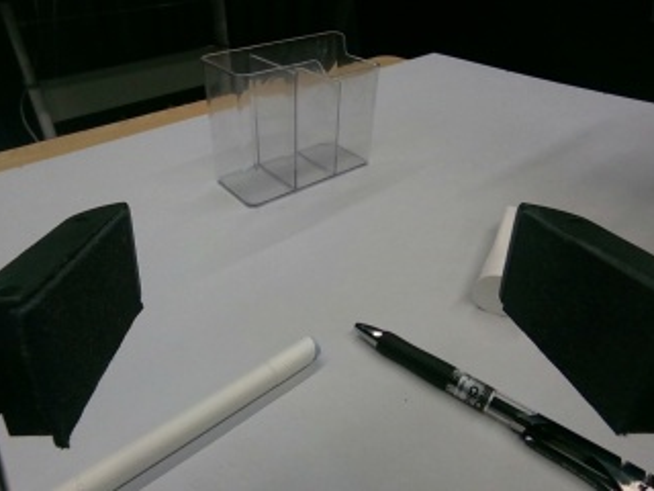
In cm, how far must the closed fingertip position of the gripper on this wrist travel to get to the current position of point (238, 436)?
11.8

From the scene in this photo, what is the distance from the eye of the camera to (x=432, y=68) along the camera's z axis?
24.98 inches

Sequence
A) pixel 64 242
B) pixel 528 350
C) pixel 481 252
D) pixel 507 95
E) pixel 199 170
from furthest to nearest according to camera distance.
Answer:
pixel 507 95 → pixel 199 170 → pixel 481 252 → pixel 528 350 → pixel 64 242

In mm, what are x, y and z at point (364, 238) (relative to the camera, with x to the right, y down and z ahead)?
(26, -5, 313)

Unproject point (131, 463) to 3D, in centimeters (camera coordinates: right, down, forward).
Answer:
(-8.0, 8.9, 17.3)

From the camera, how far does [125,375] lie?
214 mm

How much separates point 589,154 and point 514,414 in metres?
0.317

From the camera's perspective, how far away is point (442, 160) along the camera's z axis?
0.411 metres

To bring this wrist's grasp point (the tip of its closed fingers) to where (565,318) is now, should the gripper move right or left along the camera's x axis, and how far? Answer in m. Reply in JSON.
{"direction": "right", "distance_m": 0.042}

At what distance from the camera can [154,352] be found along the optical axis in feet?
0.743

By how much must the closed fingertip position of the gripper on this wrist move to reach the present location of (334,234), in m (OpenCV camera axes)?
(0.004, -0.014, 0.204)

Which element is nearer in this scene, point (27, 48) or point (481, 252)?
point (481, 252)

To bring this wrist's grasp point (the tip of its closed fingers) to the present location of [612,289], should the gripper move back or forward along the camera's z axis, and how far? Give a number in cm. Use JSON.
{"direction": "back", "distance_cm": 3.9}

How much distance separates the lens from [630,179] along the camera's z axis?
392 mm

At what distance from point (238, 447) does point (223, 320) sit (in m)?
0.077

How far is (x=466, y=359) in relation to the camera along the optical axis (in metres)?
0.232

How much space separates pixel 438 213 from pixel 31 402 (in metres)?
0.310

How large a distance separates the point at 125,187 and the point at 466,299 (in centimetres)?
28.1

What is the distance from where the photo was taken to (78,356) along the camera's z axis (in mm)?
72

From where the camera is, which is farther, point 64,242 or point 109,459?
point 109,459

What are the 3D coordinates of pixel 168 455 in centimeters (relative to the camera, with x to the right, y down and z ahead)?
(-6.7, 8.9, 18.2)

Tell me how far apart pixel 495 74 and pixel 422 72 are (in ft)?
0.317

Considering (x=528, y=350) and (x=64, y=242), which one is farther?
(x=528, y=350)

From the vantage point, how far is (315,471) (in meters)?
0.181

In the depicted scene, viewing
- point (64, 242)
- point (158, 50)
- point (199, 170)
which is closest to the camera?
point (64, 242)

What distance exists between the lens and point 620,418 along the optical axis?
7.4 cm

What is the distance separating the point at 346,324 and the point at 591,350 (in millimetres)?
174
